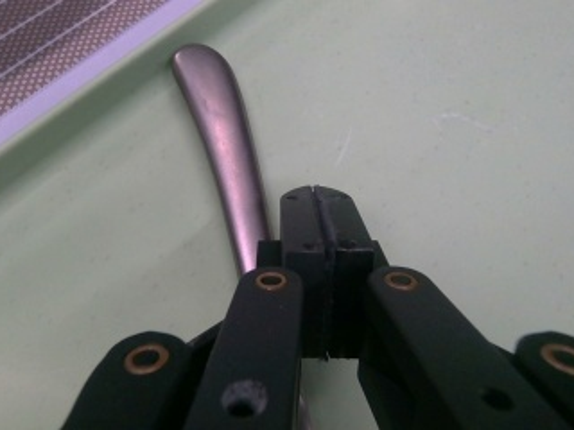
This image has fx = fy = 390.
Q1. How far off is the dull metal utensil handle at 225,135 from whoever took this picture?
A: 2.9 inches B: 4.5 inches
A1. B

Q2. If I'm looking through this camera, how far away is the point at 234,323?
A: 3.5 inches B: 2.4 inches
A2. B

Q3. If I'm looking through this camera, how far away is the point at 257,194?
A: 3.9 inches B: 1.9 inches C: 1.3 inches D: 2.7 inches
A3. A

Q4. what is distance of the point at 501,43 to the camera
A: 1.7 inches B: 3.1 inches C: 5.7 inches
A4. C

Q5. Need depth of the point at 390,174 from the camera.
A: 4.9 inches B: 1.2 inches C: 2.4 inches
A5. A

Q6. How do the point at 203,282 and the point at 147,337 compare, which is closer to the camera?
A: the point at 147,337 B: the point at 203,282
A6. A

